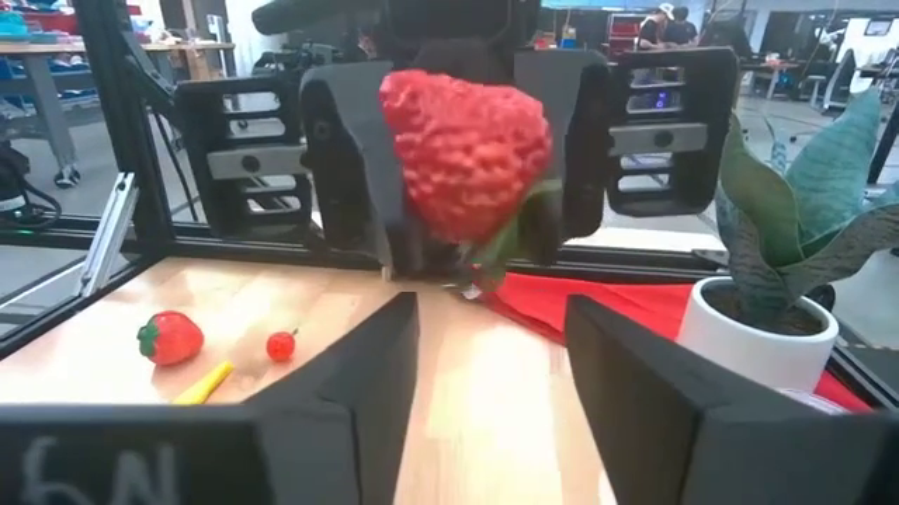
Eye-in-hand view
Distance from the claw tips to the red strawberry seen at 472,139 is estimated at 4.7 centimetres.
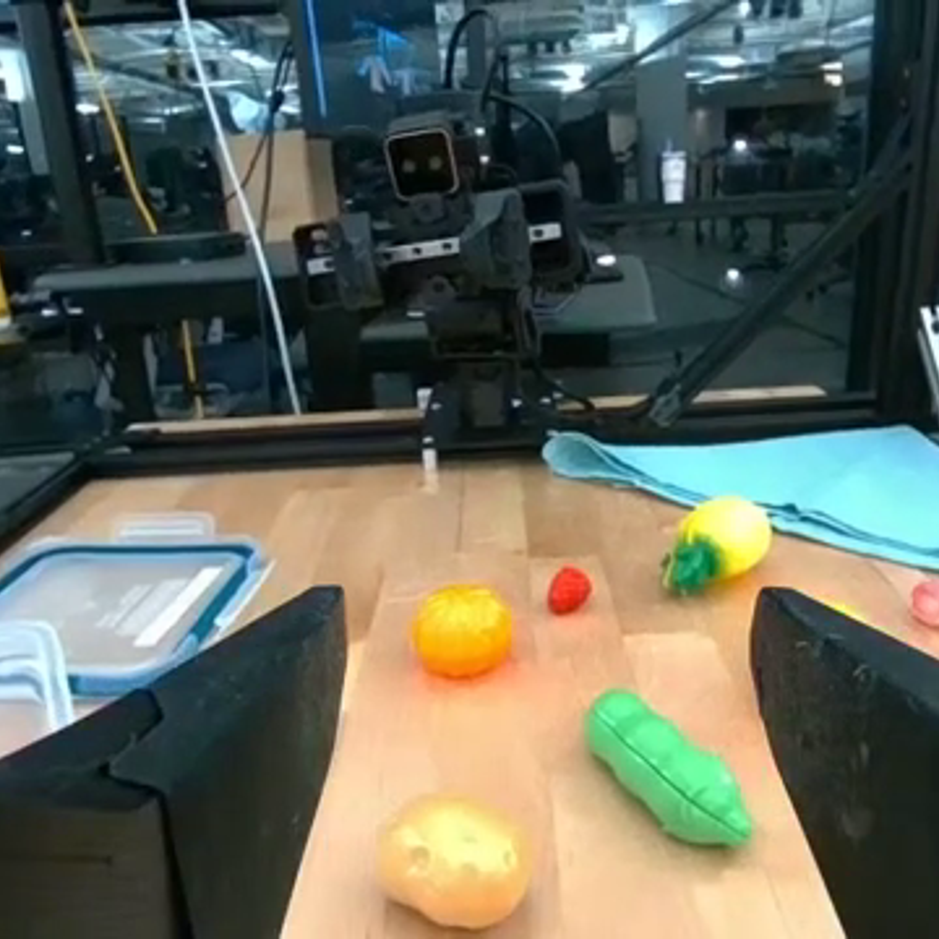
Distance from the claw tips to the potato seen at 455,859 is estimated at 20.1 centimetres.
